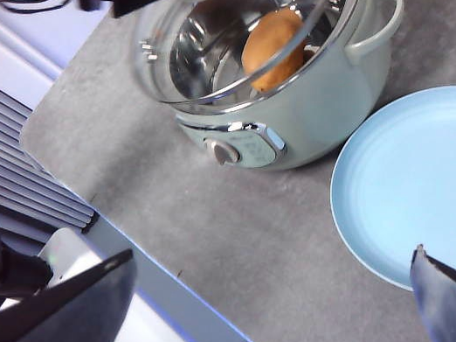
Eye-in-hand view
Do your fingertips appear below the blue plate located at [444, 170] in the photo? Yes.
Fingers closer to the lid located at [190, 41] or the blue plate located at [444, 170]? The blue plate is nearer.
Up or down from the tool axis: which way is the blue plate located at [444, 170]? You'd move down.
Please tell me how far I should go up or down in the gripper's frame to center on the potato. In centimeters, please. A correction of 7.8 cm up.
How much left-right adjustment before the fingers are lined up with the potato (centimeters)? Estimate: 0.5 cm to the right.
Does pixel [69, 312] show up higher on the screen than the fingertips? No.
